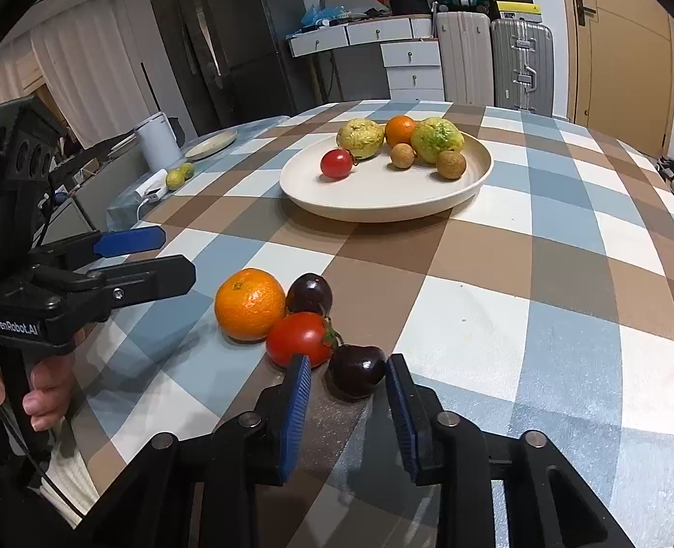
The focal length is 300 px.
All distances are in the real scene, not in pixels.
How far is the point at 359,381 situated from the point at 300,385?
0.102ft

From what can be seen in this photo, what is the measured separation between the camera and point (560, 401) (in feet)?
0.339

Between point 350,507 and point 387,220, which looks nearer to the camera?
point 350,507

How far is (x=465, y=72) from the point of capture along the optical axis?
1.357 metres

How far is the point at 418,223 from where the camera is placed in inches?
8.70

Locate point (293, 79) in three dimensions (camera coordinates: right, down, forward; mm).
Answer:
(-349, -1510, 1917)

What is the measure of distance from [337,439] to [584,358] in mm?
138

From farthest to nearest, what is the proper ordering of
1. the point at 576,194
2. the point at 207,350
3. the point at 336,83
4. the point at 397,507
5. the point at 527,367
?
the point at 336,83
the point at 576,194
the point at 207,350
the point at 527,367
the point at 397,507

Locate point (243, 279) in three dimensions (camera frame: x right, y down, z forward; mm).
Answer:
(-54, 3, 164)

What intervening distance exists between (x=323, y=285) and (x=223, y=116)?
119.93 inches

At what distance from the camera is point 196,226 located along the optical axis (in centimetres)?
30.4

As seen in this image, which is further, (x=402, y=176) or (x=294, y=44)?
(x=294, y=44)

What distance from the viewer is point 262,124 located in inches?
40.66

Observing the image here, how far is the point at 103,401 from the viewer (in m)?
0.157

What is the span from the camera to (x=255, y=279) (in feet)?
0.537

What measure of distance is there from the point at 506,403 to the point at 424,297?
78 mm

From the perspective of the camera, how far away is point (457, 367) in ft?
0.437

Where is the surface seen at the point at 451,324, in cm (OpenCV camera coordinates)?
(6.3, 2.7, 15.2)

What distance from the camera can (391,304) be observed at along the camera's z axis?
0.562 feet

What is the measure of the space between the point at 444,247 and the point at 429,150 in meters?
0.121

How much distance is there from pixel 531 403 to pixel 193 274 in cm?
17.8

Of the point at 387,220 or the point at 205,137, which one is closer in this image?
the point at 387,220

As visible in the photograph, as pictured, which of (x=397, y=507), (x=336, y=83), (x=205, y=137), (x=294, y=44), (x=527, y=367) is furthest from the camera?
(x=336, y=83)
